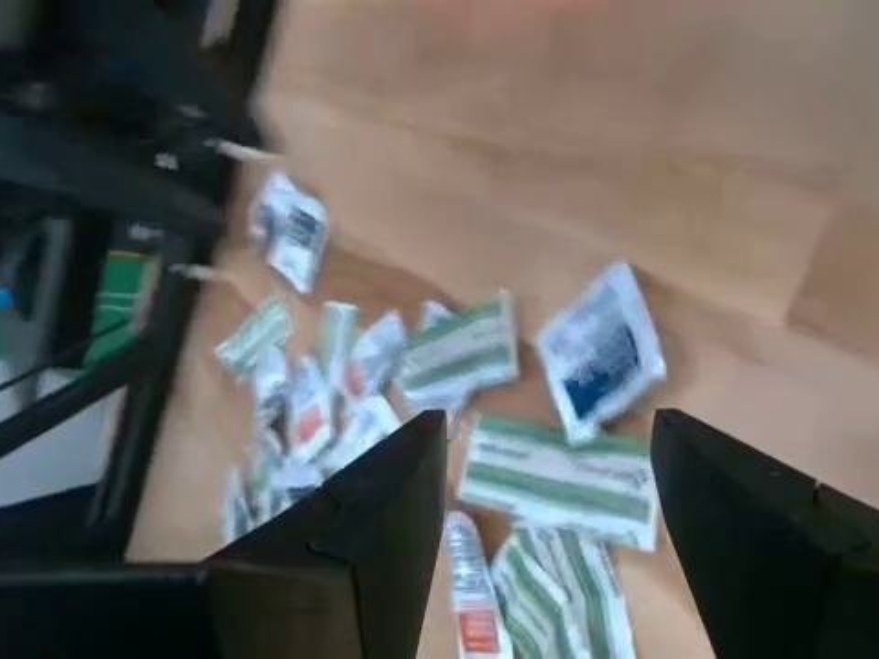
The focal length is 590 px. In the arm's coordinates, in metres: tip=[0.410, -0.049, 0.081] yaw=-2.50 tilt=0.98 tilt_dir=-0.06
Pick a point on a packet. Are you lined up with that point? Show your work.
Packet: pixel (597, 348)
Going straight down, the gripper lands at: (777, 437)
Error right in the image ≈ -0.057 m
Error up in the image ≈ 0.032 m
Image right, in the arm's axes = (cos(yaw), sin(yaw)) = (cos(-2.50), sin(-2.50)) = (-0.801, -0.598)
Image up, in the arm's axes = (-sin(yaw), cos(yaw)) = (0.598, -0.801)
Move = error right × image right + error up × image up = -0.057 × (-0.801, -0.598) + 0.032 × (0.598, -0.801) = (0.065, 0.008) m
New position = tip + move = (0.410, -0.049) + (0.065, 0.008) = (0.475, -0.041) m
Length of the move = √(0.065² + 0.008²) = 0.065 m
Lined up (within 0.02 m)? 0.065 ≥ 0.02, so no
